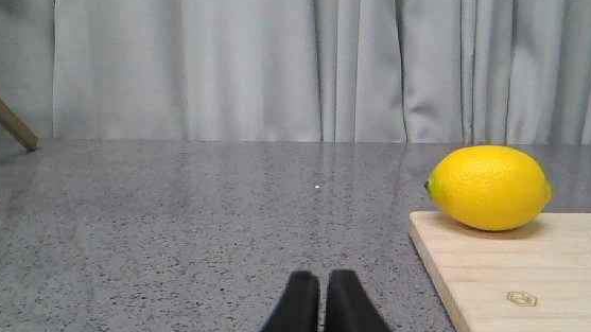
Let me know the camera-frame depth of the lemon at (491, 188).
around 37.6 centimeters
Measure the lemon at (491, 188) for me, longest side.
around 9.0 centimeters
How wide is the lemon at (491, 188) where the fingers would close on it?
around 6.3 centimeters
